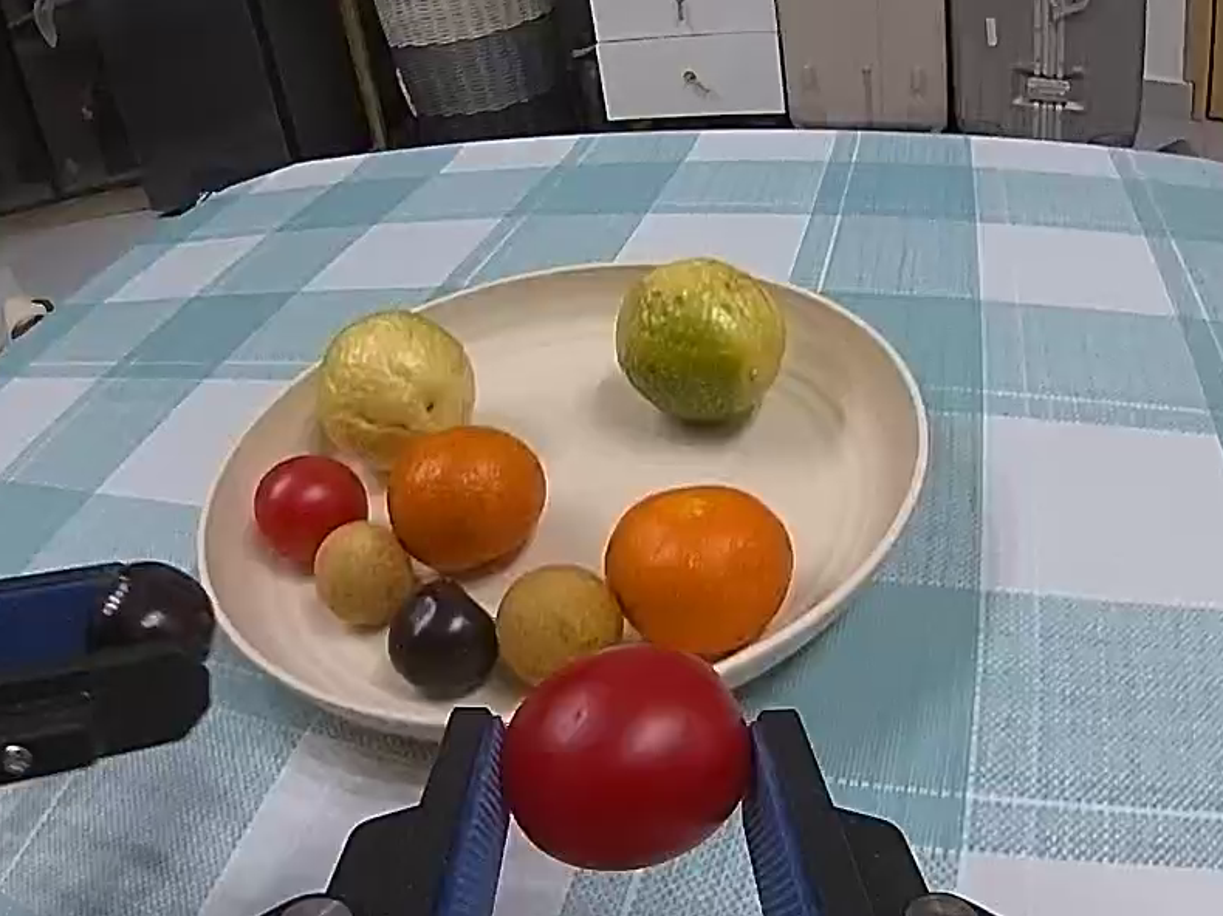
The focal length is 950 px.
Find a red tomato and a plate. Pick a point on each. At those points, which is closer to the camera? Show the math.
Red tomato: pixel (624, 755), depth: about 10.8 cm
Plate: pixel (830, 449), depth: about 26.8 cm
Compare the depths: 10.8 < 26.8
Closer to the camera: red tomato
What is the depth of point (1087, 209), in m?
0.393
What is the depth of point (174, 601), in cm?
15.8
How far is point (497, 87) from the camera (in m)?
2.005
